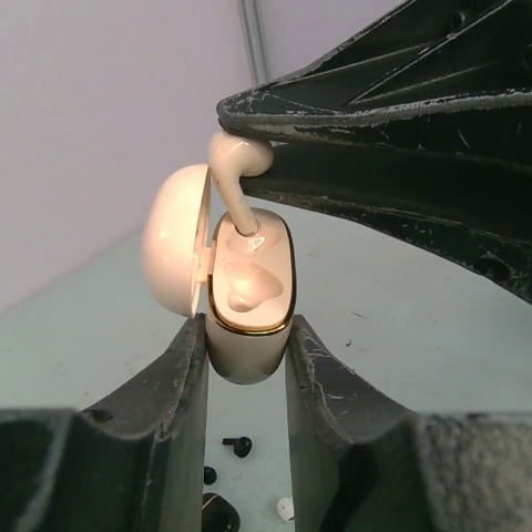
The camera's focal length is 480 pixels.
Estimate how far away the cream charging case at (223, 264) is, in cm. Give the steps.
Physical size ≈ 5.0 cm
Edges: (160, 188), (286, 340)
Size in the image = √((286 - 160)² + (340 - 188)²) = 197 px
Depth = focal length · physical size / size in the image = 480 · 5.0 / 197 = 12.2 cm
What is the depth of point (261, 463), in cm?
42.0
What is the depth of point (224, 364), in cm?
12.6
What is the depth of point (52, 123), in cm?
67.2
